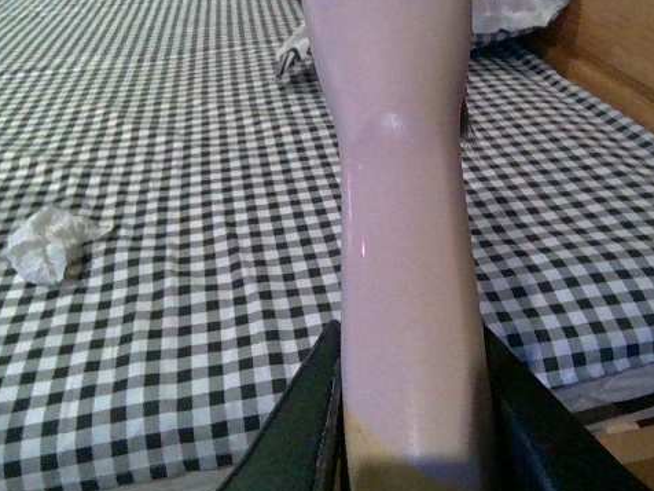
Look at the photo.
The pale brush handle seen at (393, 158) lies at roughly 0.093m from the camera.
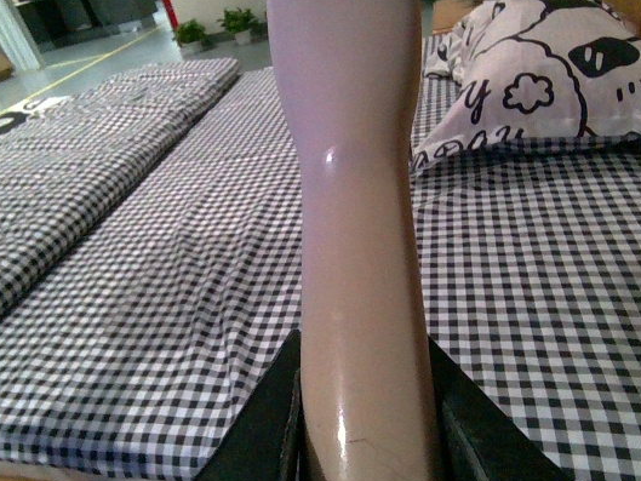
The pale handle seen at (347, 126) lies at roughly 0.103m from the camera.
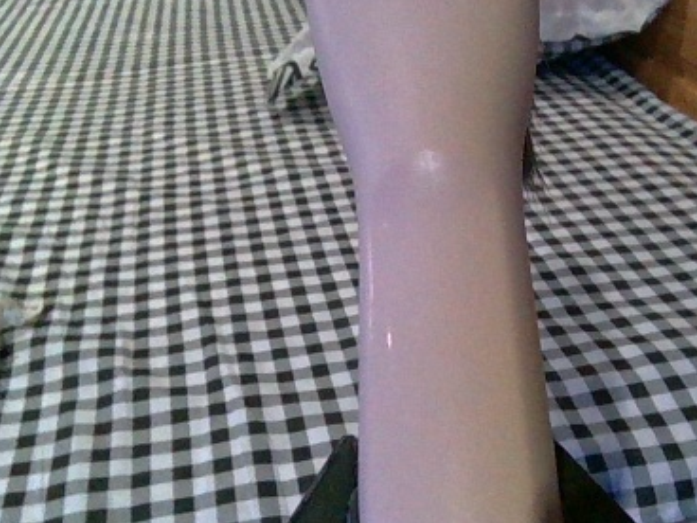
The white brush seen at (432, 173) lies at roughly 0.097m from the camera.
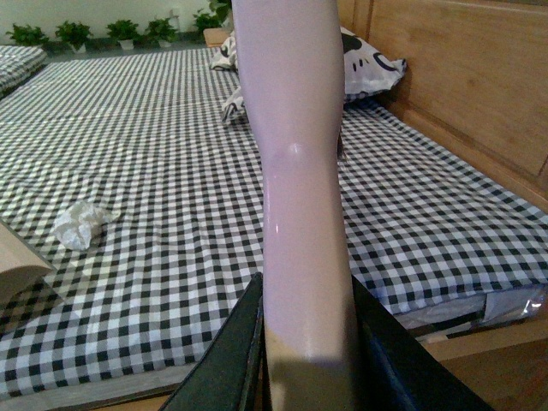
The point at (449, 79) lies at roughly 0.652m from the camera.
